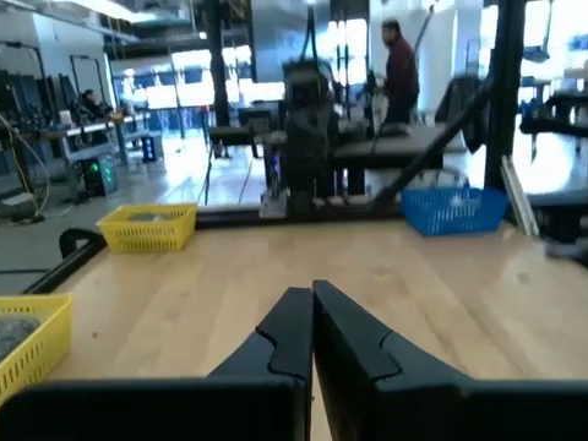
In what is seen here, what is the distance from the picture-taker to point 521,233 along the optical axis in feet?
2.105

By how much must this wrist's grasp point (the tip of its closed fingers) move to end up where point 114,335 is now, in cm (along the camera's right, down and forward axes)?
(-20.4, 10.8, 32.0)

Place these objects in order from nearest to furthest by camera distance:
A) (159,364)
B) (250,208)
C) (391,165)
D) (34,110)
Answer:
(159,364), (250,208), (391,165), (34,110)

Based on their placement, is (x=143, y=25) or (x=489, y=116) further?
(x=143, y=25)

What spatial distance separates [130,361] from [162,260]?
0.818ft

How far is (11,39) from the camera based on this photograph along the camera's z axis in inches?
165.08

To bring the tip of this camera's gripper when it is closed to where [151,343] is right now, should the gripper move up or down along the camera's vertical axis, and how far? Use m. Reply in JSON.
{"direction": "down", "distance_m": 0.112}

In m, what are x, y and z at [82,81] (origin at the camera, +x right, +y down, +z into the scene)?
(-2.474, -1.627, 4.501)

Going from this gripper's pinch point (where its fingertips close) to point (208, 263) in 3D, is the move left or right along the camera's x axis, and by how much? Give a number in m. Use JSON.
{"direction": "left", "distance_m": 0.134}

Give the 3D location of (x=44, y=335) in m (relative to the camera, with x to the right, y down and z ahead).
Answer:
(-0.236, 0.108, 0.358)

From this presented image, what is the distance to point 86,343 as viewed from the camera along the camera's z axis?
0.417 meters

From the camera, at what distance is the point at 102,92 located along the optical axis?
459.9cm

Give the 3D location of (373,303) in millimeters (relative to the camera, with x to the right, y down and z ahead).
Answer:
(91, 96, 467)

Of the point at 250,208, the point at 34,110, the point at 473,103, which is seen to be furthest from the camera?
the point at 34,110

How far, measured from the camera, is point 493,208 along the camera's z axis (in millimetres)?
643

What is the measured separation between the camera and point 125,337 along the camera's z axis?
0.426m

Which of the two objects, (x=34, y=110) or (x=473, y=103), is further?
(x=34, y=110)

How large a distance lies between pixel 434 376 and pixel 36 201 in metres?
5.152

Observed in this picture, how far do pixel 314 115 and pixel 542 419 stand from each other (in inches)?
22.70

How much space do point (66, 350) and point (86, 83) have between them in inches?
196.45

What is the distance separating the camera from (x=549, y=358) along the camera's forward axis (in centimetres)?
36.4

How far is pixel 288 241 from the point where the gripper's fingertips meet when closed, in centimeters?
55.4

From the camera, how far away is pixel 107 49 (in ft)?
14.668

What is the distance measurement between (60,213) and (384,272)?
171.82 inches

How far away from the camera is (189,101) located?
461.0cm

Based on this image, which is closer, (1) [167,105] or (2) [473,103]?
(2) [473,103]

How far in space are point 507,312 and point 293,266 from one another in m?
0.270
